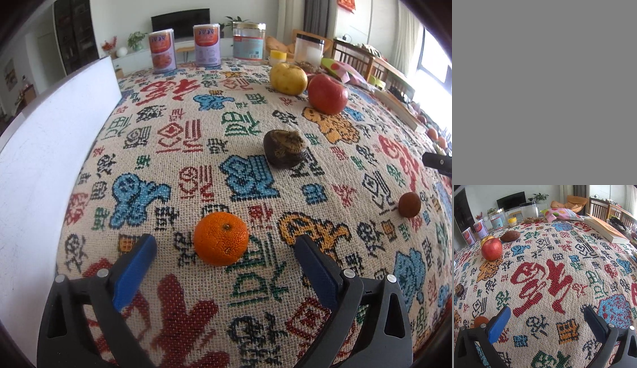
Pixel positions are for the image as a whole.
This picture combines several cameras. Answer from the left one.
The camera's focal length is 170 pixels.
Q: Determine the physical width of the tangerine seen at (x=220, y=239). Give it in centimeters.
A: 3.2 cm
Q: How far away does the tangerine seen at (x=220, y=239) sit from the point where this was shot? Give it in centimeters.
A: 9.0 cm
